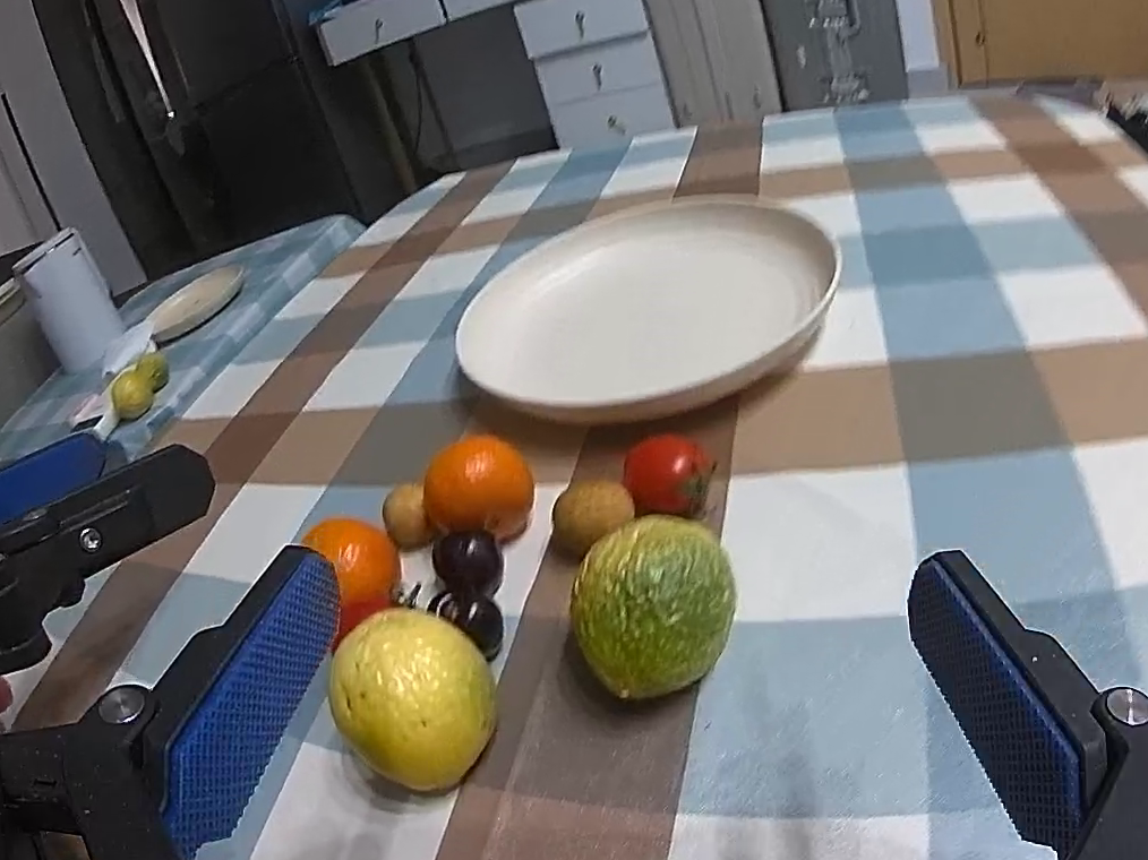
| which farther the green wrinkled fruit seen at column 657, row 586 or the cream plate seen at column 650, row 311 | The cream plate |
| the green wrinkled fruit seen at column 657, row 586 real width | 5 centimetres |
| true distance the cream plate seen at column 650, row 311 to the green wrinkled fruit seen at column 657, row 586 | 22 centimetres |
